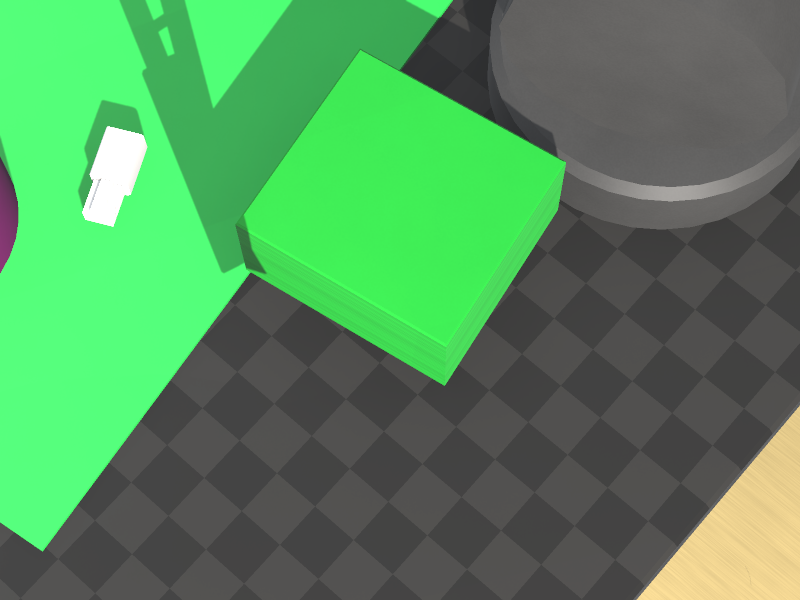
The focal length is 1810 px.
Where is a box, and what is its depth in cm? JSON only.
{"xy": [401, 215], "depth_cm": 65.6}
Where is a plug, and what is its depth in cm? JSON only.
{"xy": [113, 174], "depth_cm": 70.0}
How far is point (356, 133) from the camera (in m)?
0.668
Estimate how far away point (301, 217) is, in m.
0.656
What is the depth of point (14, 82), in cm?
72.8
